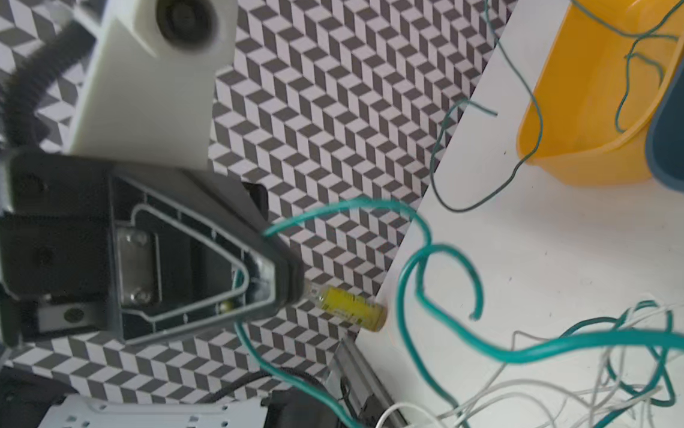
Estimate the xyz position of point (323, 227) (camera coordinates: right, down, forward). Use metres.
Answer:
(-0.025, 0.027, 0.762)

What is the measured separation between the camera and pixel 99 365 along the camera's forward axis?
707mm

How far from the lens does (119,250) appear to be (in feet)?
0.617

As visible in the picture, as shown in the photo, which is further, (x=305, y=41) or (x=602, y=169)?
(x=305, y=41)

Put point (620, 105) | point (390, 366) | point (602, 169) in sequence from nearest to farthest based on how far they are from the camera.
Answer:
point (602, 169) < point (620, 105) < point (390, 366)

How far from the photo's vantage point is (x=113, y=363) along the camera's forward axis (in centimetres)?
71.1

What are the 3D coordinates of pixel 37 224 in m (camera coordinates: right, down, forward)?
(-0.103, 0.006, 0.181)

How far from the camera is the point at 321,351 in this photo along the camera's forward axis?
0.792 meters

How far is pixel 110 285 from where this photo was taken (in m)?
0.193

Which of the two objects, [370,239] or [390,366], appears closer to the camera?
[390,366]

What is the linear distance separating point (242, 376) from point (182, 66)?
0.616m

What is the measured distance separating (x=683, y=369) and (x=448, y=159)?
22.82 inches

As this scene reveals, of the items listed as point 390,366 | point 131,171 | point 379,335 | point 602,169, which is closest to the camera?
point 131,171

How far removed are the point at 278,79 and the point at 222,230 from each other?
0.592m

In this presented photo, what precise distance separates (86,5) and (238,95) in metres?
0.535

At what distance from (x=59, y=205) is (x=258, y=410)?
29.9 cm

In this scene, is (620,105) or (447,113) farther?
(447,113)

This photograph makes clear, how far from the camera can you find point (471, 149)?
2.225 feet

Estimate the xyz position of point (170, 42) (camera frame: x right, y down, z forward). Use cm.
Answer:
(-6.1, -5.9, 19.0)

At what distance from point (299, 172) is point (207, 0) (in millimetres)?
553

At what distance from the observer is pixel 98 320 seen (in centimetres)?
19.7

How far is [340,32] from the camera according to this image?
0.737 m

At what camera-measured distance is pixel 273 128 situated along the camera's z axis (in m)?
0.731
